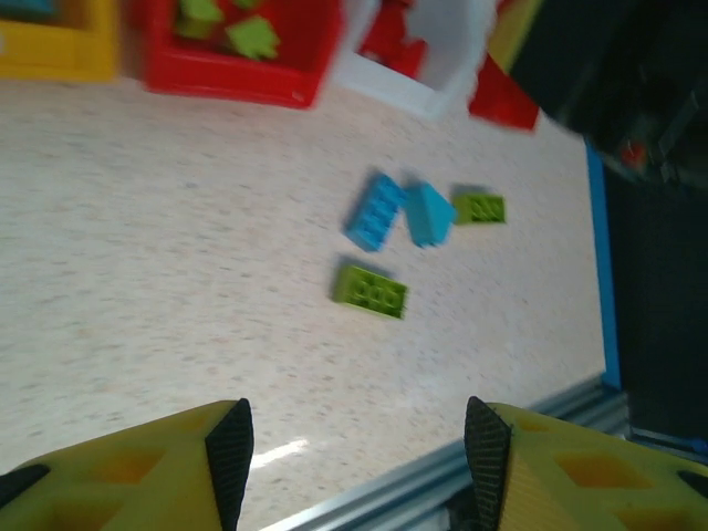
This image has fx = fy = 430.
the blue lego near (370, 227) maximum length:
2.6 inches.
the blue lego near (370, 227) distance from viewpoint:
14.3 inches.
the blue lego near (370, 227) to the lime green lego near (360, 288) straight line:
2.0 inches.
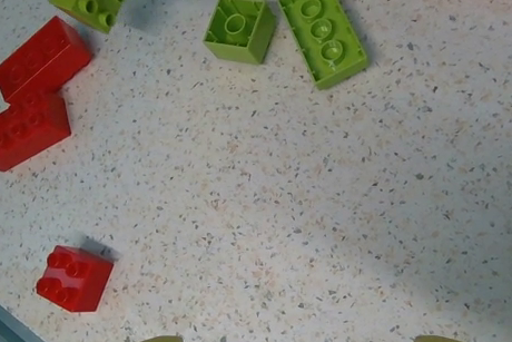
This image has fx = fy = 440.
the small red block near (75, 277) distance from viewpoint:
9.9 inches.
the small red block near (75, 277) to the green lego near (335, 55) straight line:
7.8 inches.
